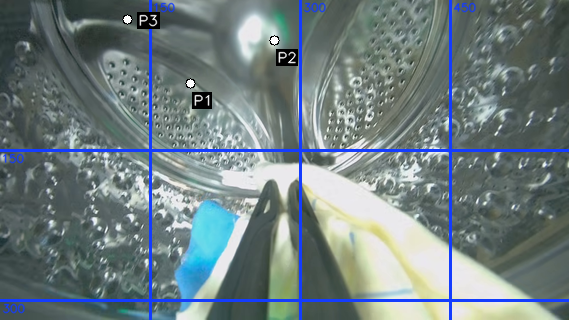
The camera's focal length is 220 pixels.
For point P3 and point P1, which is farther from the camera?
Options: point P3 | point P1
point P1
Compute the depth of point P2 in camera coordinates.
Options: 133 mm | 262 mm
262 mm
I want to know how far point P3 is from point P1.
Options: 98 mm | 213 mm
98 mm
